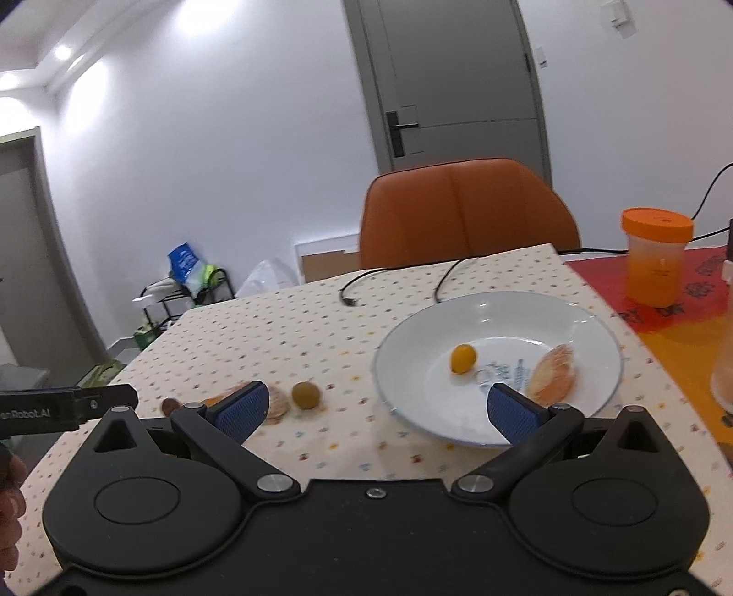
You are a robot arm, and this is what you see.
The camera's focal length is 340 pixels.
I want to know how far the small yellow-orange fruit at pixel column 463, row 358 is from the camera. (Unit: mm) 283
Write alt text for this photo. A black gripper with blue pads reaches towards a spotted table holding a round white dish and some small items.
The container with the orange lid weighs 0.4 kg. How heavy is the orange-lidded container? The orange-lidded container weighs 0.4 kg.
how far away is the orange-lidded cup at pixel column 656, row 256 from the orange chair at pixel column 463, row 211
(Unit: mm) 438
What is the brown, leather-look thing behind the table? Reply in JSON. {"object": "chair"}
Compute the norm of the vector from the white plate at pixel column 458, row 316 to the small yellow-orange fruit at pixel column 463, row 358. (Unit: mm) 65
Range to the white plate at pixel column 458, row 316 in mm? 338
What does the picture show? A room with grey doors and white walls, where a gripper is held in front of a table with a dish, small fruit-like items and cables on it.
